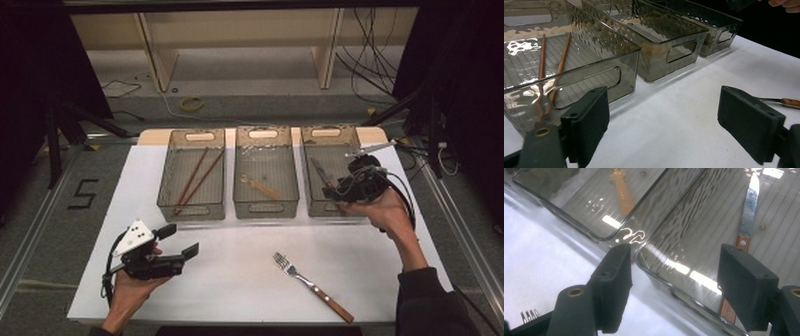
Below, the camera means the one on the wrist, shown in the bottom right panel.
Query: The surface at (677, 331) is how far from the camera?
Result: 7.8 inches
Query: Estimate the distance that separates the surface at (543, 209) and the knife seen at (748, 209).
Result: 11.6 inches
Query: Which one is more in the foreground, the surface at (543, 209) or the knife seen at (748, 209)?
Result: the knife seen at (748, 209)
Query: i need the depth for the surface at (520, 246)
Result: 10.8 inches
